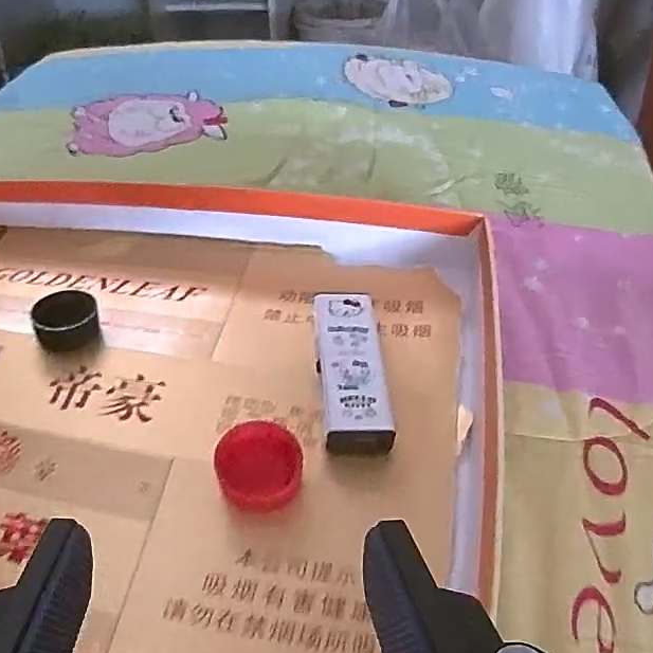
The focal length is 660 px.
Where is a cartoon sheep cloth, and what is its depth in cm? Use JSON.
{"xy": [124, 125], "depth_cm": 44.7}
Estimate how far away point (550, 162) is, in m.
0.381
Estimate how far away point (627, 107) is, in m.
1.203
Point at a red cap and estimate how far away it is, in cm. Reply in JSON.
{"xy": [258, 459], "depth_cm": 22.4}
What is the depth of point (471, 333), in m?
0.264
